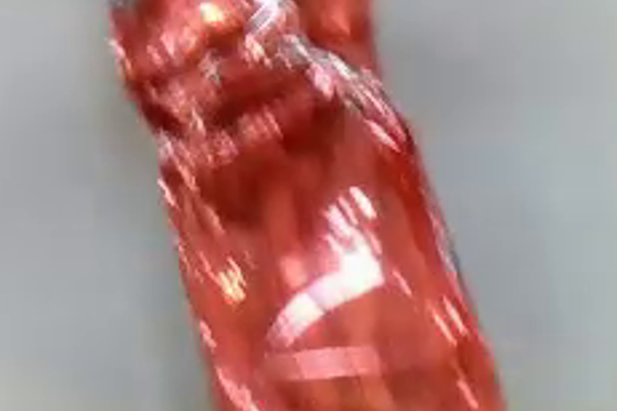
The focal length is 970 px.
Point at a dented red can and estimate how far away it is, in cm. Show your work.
Pixel: (300, 302)
Edge pixels: (164, 200), (413, 137)
Size in pixels = √((413 − 164)² + (200 − 137)²) = 257 px
True size ≈ 4.1 cm
Distance = focal length × true size / size in pixels = 970 × 4.1 / 257 = 15.5 cm
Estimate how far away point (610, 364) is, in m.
0.200
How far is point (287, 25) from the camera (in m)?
0.143
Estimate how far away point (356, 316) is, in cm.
14.5
